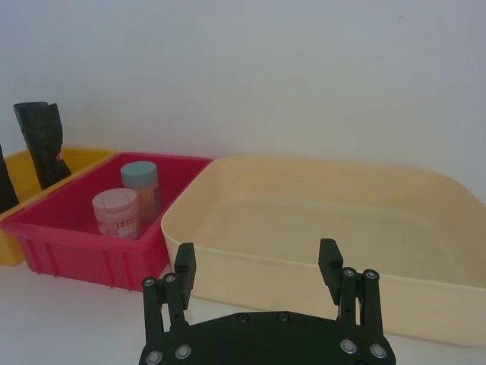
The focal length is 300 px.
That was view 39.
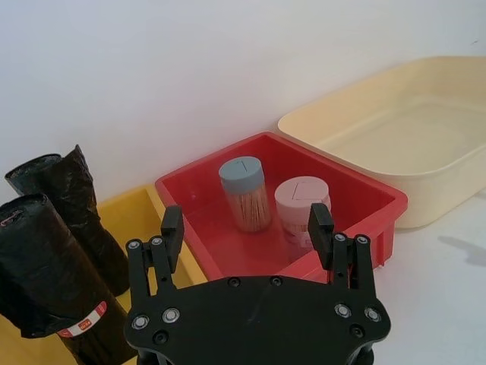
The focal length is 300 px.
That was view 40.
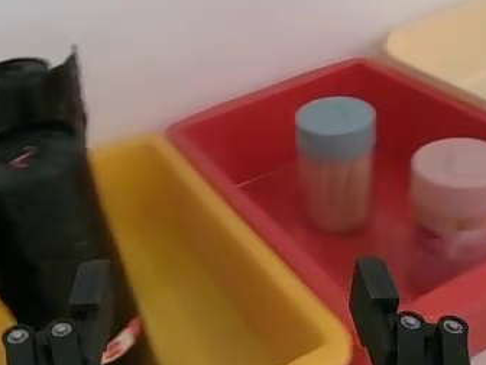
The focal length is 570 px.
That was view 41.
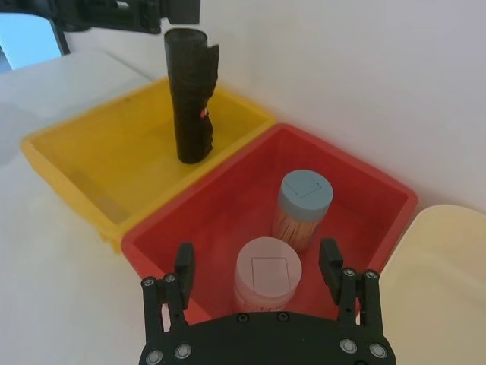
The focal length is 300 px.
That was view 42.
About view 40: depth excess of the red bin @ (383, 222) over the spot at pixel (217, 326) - 15.4 centimeters
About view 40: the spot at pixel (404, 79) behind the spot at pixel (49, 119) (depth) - 21.8 centimeters
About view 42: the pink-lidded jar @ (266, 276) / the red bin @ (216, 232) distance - 13.1 centimeters
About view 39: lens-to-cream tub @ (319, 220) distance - 45.4 centimeters
